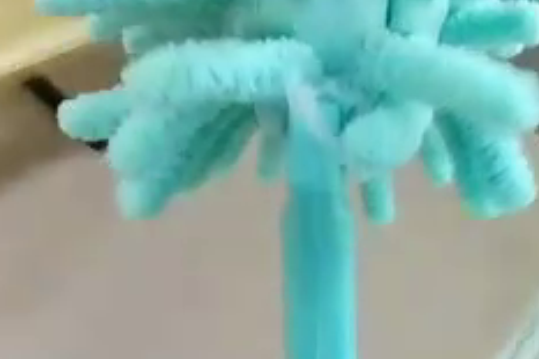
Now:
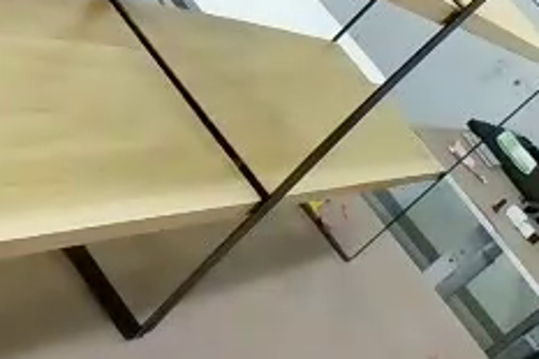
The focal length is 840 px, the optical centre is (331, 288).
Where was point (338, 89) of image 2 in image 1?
out of view
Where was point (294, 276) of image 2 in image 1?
hidden
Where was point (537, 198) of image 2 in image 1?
out of view
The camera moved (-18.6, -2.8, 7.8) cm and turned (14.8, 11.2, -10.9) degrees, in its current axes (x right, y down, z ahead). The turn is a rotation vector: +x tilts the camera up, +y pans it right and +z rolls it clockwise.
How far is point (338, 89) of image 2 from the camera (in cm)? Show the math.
Same point in image 1: out of view, so can't triangulate
Depth by eye ≈ 82.4 cm
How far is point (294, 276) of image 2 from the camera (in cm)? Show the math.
Same point in image 1: hidden, so can't triangulate
Depth by eye ≈ 86.9 cm
